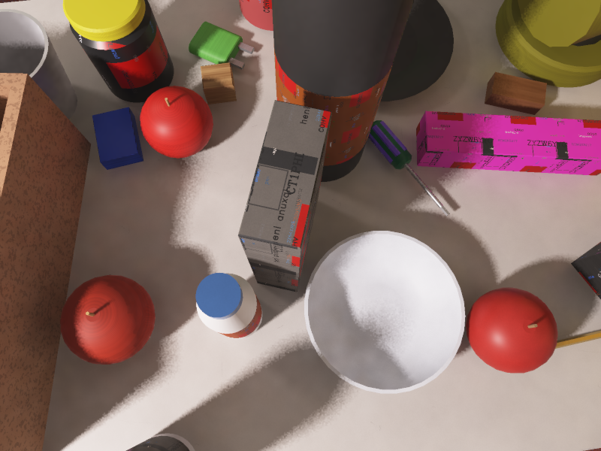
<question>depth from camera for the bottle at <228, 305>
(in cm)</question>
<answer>30.5</answer>
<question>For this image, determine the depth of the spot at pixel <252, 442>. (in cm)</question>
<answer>39.7</answer>
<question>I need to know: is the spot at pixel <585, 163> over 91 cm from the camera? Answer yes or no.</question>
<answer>No</answer>
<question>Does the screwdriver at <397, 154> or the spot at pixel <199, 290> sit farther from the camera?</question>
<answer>screwdriver at <397, 154></answer>
